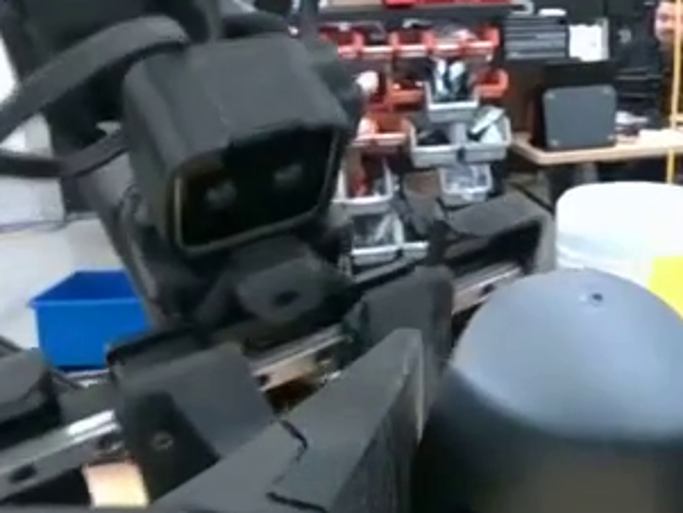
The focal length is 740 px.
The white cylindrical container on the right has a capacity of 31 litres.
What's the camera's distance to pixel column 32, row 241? 426.4 centimetres.
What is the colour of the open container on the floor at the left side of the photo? Blue
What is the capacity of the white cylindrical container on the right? 31 litres
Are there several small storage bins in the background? Yes, there are several.
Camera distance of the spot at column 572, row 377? Roughly 8.2 centimetres.
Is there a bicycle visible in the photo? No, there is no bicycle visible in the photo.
